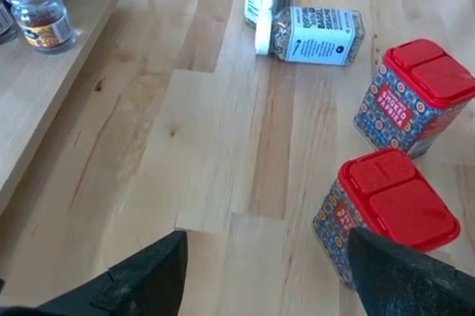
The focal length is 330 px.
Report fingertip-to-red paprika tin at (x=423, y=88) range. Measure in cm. 20.4cm
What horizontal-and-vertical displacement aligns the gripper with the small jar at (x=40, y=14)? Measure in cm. Left: 17.2cm and up: 9.7cm
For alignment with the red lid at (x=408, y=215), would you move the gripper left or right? Right
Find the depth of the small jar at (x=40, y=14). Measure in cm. 27.2cm
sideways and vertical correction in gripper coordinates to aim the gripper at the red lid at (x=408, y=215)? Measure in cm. Right: 8.8cm and down: 2.3cm
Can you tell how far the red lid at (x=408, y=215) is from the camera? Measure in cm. 18.6cm
